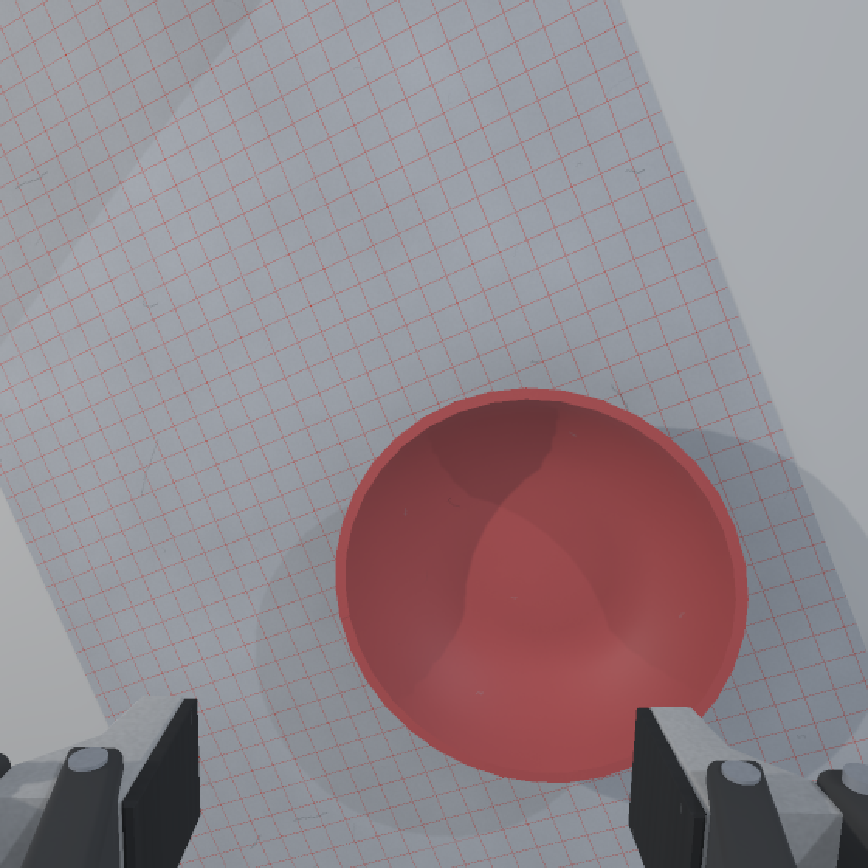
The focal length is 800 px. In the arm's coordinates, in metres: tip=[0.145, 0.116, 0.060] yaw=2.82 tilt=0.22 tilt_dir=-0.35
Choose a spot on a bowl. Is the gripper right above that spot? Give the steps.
Bowl: pixel (538, 582)
Where the gripper would land: (512, 533)
Error right in the image ~ 0.008 m
Error up in the image ~ -0.014 m
Image right, in the arm's axes = (cos(yaw), sin(yaw)) = (cos(2.82), sin(2.82)) = (-0.949, 0.316)
Image up, in the arm's axes = (-sin(yaw), cos(yaw)) = (-0.316, -0.949)
Move = error right * image right + error up * image up = 0.008 * (-0.949, 0.316) + (-0.014) * (-0.316, -0.949) = (-0.003, 0.016) m
New position = tip + move = (0.145, 0.116) + (-0.003, 0.016) = (0.142, 0.132) m
Length of the move = sqrt((-0.003)**2 + 0.016**2) = 0.016 m
Lined up (within 0.02 m)? 0.016 < 0.02, so yes
